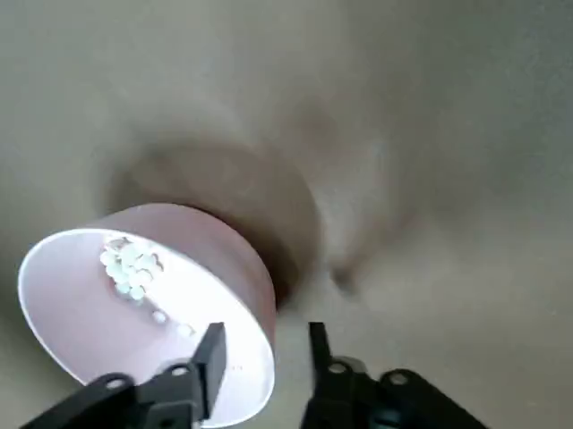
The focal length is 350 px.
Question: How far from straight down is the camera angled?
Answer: 31 deg.

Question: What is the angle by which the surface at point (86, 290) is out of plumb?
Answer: 11 deg.

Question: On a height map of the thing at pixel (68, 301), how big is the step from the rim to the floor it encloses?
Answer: 44 millimeters.

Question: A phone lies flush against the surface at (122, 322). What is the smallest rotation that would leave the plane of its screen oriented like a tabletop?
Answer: 71 deg.

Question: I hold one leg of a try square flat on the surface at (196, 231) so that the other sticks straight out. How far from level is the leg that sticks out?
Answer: 12 deg.

